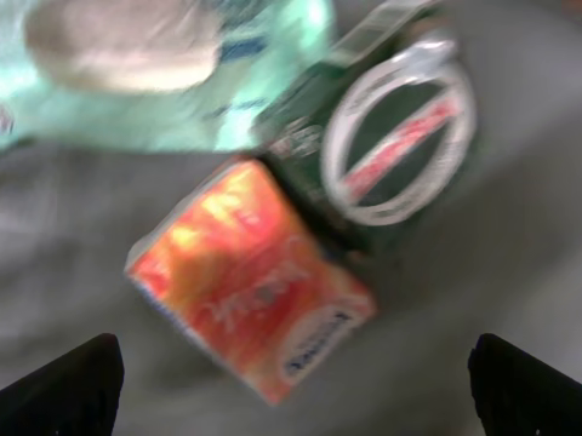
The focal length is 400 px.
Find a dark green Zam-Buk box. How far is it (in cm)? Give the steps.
Location: (366, 131)
Edges: (295, 204), (454, 62)
Apparent size = √((454 - 295)² + (204 - 62)²) = 213 px
Actual size ≈ 6.7 cm
Distance from the camera = focal length × actual size / apparent size = 400 × 6.7 / 213 = 12.6 cm
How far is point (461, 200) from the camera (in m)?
0.176
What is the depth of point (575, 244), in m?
0.201
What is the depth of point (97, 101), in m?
0.100
